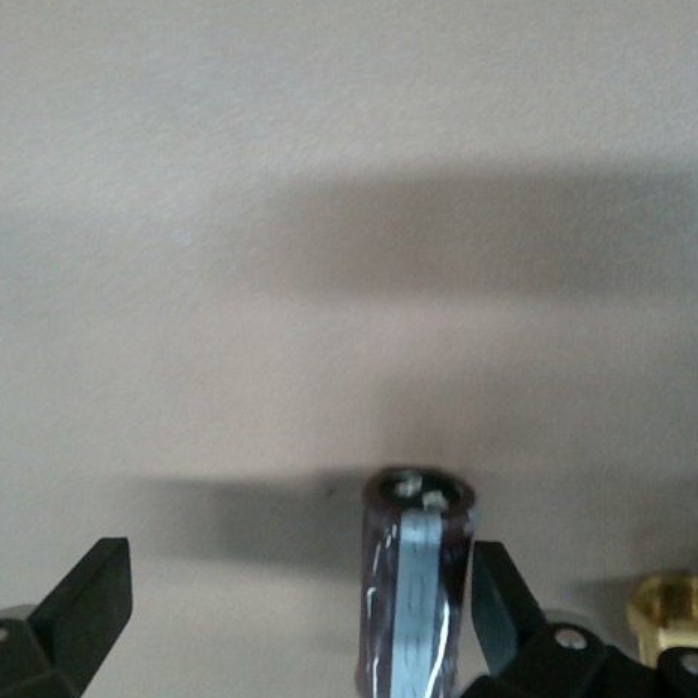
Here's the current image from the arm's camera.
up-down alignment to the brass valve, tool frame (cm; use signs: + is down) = 0.3
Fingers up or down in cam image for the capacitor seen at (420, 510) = up
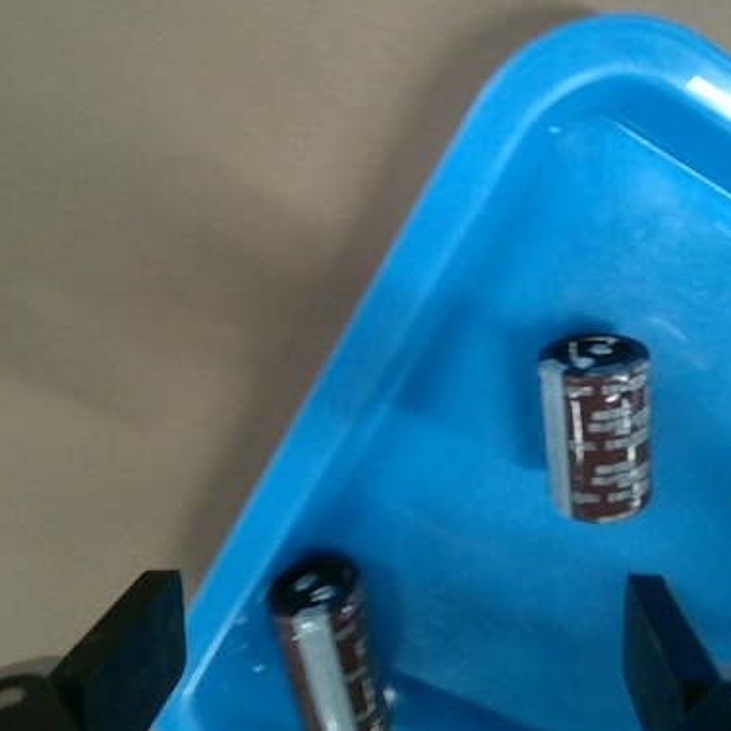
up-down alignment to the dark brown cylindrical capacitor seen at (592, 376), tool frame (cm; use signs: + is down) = -4.8
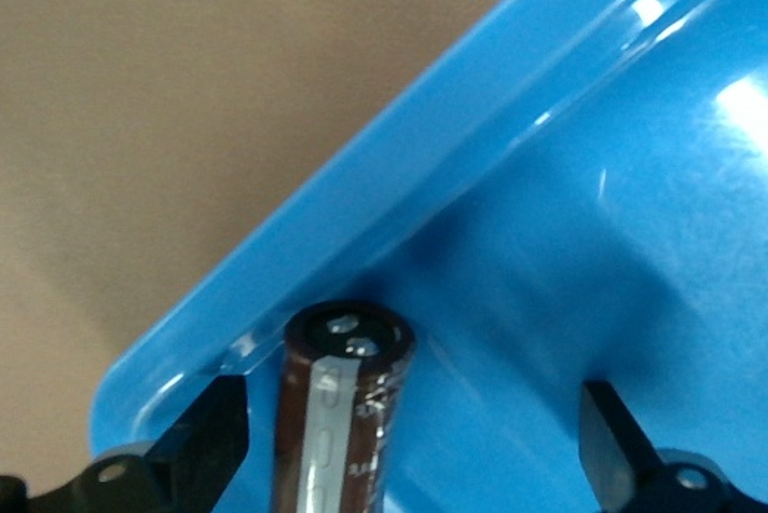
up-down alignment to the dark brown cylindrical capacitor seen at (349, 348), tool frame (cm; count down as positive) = -3.1
